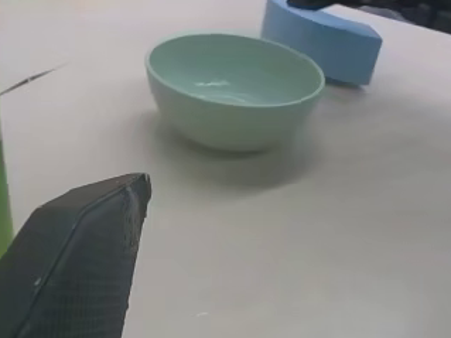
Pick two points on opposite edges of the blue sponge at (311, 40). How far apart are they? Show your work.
True span ≈ 11.6 cm
Opposite edges: (261, 22), (374, 63)
Apparent span = √((374 − 261)² + (63 − 22)²) = 120 px
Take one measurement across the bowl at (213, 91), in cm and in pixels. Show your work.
True span ≈ 11.4 cm
Opposite edges: (149, 86), (317, 100)
Apparent span = √((317 − 149)² + (100 − 86)²) = 169 px
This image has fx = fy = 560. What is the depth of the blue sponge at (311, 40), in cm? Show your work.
Distance from the camera = focal length × true span / apparent span = 560 × 11.6 / 120 = 54.1 cm
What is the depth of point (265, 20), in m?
0.539
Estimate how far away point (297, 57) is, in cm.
44.0
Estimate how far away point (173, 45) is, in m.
0.422
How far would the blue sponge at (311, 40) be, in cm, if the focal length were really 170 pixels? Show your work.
Distance from the camera = focal length × true span / apparent span = 170 × 11.6 / 120 = 16.4 cm
